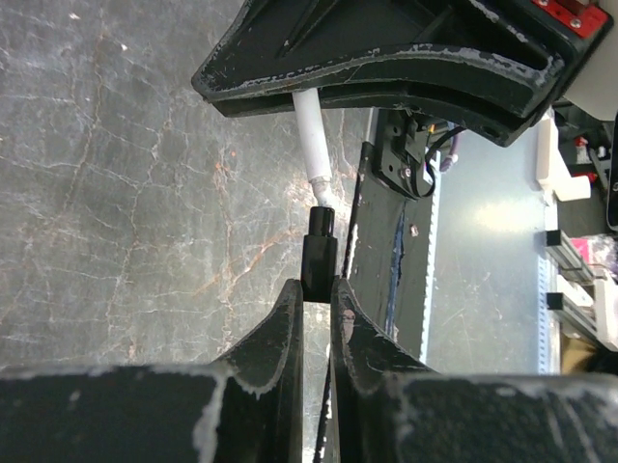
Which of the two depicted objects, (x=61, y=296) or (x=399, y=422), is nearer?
(x=399, y=422)

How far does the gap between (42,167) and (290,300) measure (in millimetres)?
139

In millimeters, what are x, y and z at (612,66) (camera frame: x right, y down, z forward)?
(90, -49, 119)

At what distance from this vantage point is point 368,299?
1.105 ft

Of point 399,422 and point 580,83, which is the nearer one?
point 399,422

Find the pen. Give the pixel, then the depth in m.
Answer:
(312, 146), 0.150 m

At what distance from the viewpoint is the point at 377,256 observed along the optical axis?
35.2cm

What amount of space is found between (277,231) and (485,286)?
1.105 ft

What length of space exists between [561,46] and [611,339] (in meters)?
0.967

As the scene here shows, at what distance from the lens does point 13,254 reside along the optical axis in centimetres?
17.4

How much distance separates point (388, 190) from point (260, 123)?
0.486ft

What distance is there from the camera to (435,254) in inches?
16.77

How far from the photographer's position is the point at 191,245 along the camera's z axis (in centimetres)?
23.2

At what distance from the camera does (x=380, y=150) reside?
363mm

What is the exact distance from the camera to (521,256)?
0.618 m

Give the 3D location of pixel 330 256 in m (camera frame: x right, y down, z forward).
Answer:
(0.008, 0.008, 0.142)

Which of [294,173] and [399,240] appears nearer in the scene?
[294,173]

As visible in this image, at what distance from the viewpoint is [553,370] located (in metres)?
0.664
